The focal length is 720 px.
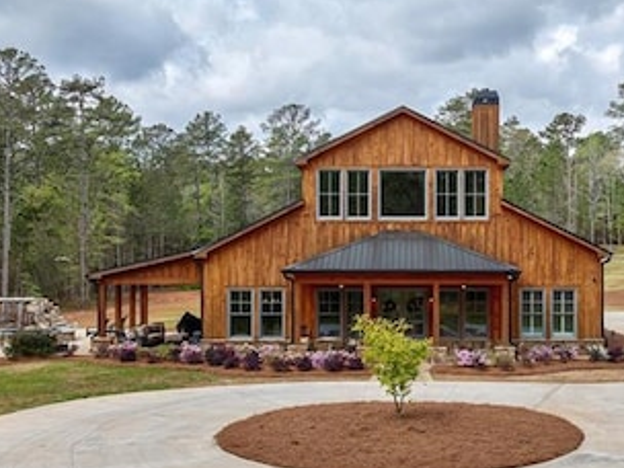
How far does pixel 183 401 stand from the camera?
591 inches

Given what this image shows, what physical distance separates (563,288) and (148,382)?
12.5 m

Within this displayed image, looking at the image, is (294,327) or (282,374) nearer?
(282,374)

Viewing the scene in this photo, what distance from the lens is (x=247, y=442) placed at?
10839mm

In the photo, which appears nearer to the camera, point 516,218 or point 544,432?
point 544,432

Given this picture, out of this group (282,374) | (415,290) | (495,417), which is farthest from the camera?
(415,290)

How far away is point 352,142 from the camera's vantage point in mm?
23092

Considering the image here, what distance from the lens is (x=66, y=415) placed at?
13684mm

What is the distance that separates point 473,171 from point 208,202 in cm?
6143

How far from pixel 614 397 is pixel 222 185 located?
63.7 m

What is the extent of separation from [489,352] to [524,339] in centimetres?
207

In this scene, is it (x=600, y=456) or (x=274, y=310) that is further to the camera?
(x=274, y=310)

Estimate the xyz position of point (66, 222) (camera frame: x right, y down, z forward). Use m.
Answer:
(-18.02, -0.78, 57.18)

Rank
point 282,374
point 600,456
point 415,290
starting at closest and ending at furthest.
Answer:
point 600,456
point 282,374
point 415,290

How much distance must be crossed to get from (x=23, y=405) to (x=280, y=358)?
7015mm

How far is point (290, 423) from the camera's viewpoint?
471 inches

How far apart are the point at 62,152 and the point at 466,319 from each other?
40.1 meters

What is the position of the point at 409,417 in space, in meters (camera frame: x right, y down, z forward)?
(1.66, 3.11, 12.04)

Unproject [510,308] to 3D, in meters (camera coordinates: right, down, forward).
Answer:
(6.14, 2.31, 21.73)

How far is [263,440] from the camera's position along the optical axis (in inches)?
429

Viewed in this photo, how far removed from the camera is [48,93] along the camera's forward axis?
5264 cm

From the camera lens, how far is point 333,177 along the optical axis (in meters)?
23.2

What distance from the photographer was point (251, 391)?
1625 cm
